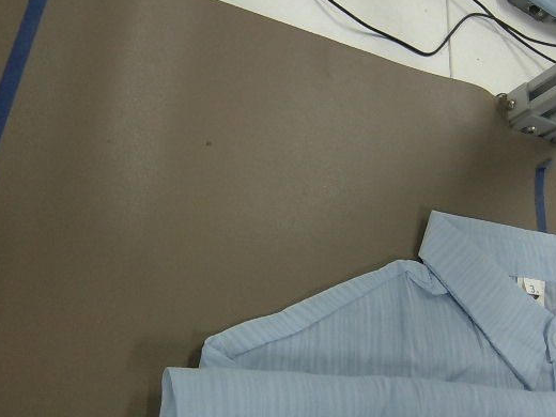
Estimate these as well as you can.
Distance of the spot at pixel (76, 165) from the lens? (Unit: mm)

280

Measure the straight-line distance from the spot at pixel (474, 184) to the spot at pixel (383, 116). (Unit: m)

0.089

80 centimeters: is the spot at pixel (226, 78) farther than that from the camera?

Nope

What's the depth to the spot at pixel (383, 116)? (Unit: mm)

380

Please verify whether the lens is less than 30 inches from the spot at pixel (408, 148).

Yep

